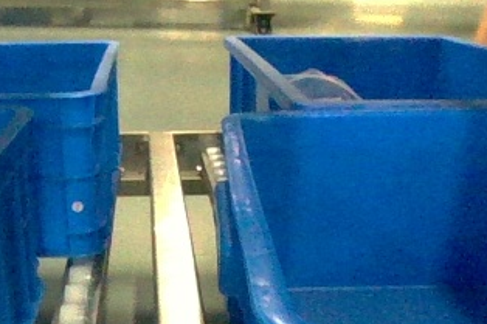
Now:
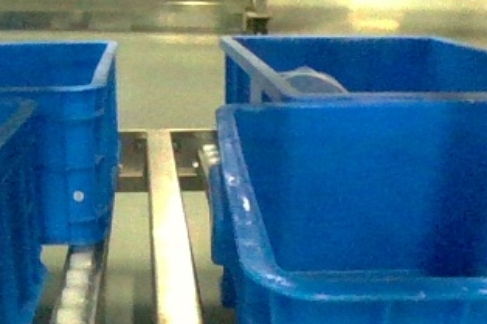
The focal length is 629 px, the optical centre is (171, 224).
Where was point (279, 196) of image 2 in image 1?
[288, 209]
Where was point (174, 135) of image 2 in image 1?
[177, 138]
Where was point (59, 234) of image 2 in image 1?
[57, 247]
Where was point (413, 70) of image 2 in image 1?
[423, 71]
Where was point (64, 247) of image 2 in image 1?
[62, 259]
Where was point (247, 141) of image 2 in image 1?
[255, 153]
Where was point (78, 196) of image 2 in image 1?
[77, 206]
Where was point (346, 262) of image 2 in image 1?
[358, 278]
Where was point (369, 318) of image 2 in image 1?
out of view
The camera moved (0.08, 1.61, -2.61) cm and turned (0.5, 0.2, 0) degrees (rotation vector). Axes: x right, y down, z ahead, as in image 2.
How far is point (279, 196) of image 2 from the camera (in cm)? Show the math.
Match in image 1: (288, 209)
Lens distortion: small
With the camera's turn undone = (288, 209) rotated by (-0.5, -0.2, 0) degrees = (286, 214)
Disparity in y = 214 − 196 = 18 px
Pixels from centre = 214 − 224 = -10 px
Depth = (focal length × move down − pixels from centre × move ahead) ÷ disparity = (629 × 1.61 − (-10) × (-2.61)) ÷ 18 = (1012.69 − 26.1) ÷ 18 = 986.59 ÷ 18 = 54.8 cm
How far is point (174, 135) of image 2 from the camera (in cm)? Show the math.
Match in image 1: (177, 138)
Lens distortion: small
With the camera's turn undone = (177, 138) rotated by (-0.5, -0.2, 0) degrees = (175, 144)
Disparity in y = 144 − 135 = 9 px, too small to triangulate
Depth ≈ 102.3 cm
